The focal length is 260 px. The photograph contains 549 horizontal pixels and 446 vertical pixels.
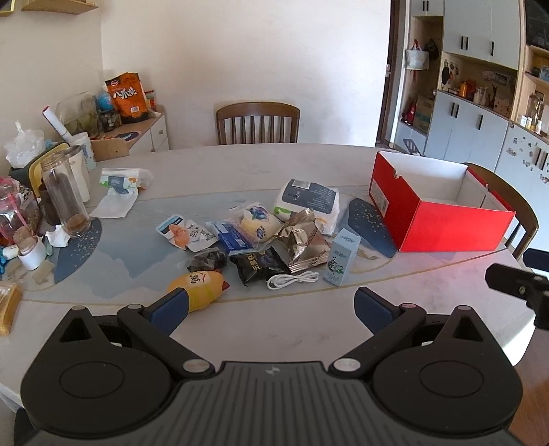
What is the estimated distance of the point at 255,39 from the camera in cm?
107.7

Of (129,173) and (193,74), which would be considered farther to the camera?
(193,74)

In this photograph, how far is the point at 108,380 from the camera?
4.5 cm

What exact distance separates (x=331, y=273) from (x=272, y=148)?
536 mm

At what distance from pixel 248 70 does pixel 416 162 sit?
41.92 inches

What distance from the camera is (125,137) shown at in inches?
33.32

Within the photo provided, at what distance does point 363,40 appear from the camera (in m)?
1.116

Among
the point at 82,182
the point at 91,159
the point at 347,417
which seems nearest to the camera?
the point at 347,417

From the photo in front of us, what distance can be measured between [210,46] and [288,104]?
0.554 metres

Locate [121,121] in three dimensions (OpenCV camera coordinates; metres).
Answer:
(-0.748, -0.532, 1.036)

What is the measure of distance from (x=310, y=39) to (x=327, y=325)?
55.52 inches

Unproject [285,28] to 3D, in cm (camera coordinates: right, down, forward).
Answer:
(7.2, -106.3, 105.5)

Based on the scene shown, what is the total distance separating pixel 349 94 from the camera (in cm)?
133.2

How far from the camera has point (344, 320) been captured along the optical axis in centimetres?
31.4

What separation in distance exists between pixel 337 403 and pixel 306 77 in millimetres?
1503

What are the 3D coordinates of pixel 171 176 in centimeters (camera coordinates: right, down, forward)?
(-26.5, -13.8, 63.0)

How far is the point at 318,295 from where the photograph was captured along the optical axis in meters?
0.347

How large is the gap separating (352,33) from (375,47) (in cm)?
17.3

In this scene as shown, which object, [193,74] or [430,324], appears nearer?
[430,324]

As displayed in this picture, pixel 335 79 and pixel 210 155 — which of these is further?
pixel 335 79

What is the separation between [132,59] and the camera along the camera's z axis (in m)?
1.003

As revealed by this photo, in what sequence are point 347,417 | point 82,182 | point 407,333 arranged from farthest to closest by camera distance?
point 82,182, point 407,333, point 347,417

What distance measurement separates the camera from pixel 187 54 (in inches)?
41.93
